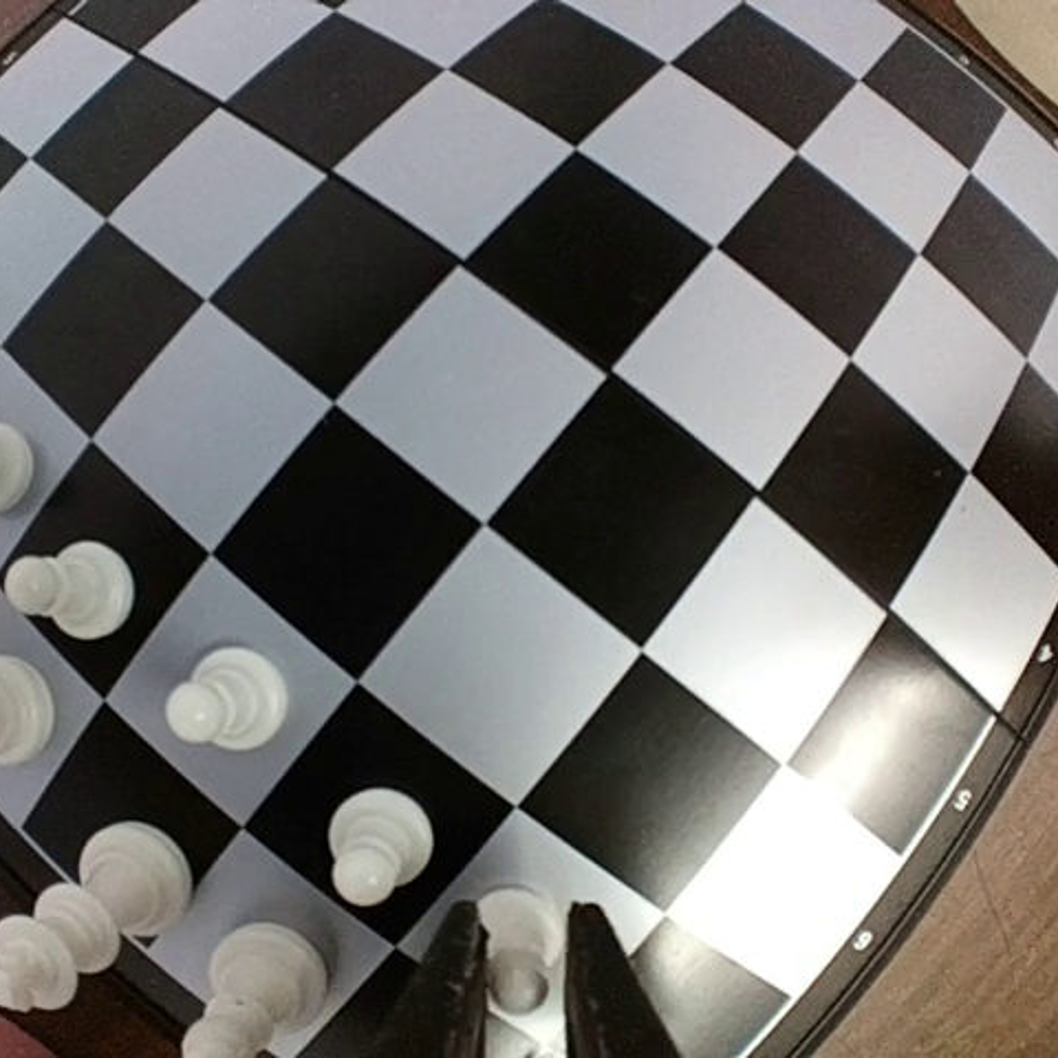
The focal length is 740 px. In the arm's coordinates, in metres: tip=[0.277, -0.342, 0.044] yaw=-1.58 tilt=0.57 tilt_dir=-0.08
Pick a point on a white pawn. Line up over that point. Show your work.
White pawn: at (380, 827)
Going straight down, the gripper lands at: (524, 901)
Error right in the picture ≈ -0.022 m
Error up in the picture ≈ 0.013 m
Picture right, in the arm's axes = (cos(yaw), sin(yaw)) = (cos(-1.58), sin(-1.58)) = (-0.009, -1.000)
Picture up, in the arm's axes = (-sin(yaw), cos(yaw)) = (1.000, -0.009)
Move = error right × picture right + error up × picture up = -0.022 × (-0.009, -1.000) + 0.013 × (1.000, -0.009) = (0.013, 0.022) m
Target = tip + move = (0.277, -0.342) + (0.013, 0.022) = (0.290, -0.320) m
Length of the move = √(0.013² + 0.022²) = 0.026 m
Lined up to begin with (within 0.02 m)? 0.026 ≥ 0.02, so no
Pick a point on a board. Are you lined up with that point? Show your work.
Board: at (649, 406)
Going straight down, the gripper lands at: (524, 901)
Error right in the picture ≈ 0.020 m
Error up in the picture ≈ 0.080 m
Picture right, in the arm's axes = (cos(yaw), sin(yaw)) = (cos(-1.58), sin(-1.58)) = (-0.009, -1.000)
Picture up, in the arm's axes = (-sin(yaw), cos(yaw)) = (1.000, -0.009)
Move = error right × picture right + error up × picture up = 0.020 × (-0.009, -1.000) + 0.080 × (1.000, -0.009) = (0.080, -0.021) m
Target = tip + move = (0.277, -0.342) + (0.080, -0.021) = (0.357, -0.363) m
Length of the move = √(0.080² + (-0.021)²) = 0.083 m
Lined up (within 0.02 m)? 0.083 ≥ 0.02, so no
